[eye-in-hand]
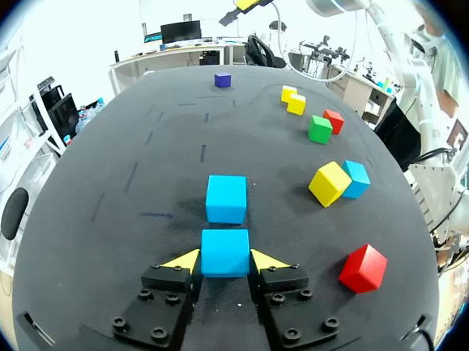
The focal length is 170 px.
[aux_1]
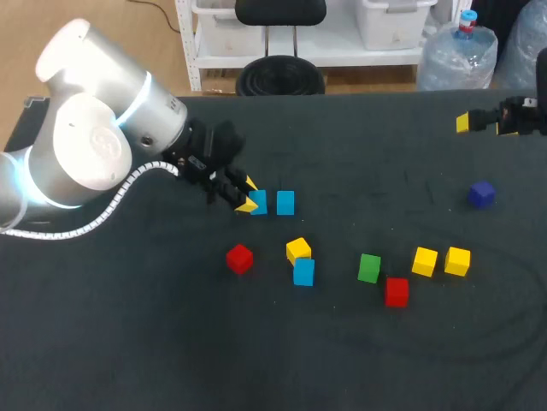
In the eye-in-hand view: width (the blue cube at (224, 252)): 0.030 m
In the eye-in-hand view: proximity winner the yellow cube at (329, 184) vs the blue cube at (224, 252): the blue cube
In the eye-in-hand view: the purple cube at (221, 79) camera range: 0.339 m
